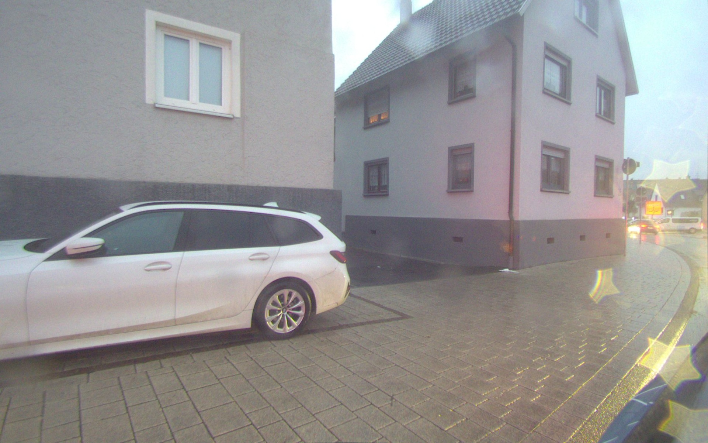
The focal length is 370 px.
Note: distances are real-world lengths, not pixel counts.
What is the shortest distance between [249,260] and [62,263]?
5.09ft

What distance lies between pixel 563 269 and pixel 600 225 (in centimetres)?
478

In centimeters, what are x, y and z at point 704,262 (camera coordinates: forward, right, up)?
(1321, 1283, -156)

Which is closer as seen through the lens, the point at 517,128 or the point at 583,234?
the point at 517,128

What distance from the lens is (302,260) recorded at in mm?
4148

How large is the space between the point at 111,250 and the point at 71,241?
0.30 m

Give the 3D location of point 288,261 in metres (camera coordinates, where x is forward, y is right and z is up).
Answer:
(4.04, -0.67, -0.47)

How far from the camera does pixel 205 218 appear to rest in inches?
149

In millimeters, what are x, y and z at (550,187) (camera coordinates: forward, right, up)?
(10770, 5930, 836)

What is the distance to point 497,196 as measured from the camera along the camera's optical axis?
10.6 meters

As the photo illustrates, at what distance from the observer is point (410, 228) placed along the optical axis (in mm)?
13272

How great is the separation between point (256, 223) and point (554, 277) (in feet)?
24.8

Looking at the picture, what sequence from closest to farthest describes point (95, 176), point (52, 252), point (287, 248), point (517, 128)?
point (52, 252), point (287, 248), point (95, 176), point (517, 128)

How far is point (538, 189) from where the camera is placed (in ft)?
34.4

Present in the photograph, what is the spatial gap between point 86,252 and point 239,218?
1370mm

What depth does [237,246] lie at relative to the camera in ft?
12.5

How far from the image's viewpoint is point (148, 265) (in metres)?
3.34

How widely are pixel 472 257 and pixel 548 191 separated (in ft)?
9.45

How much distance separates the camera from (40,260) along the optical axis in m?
3.02

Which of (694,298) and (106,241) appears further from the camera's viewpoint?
(694,298)

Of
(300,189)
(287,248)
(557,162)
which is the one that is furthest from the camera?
(557,162)

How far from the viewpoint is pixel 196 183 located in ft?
18.2

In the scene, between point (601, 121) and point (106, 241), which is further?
point (601, 121)
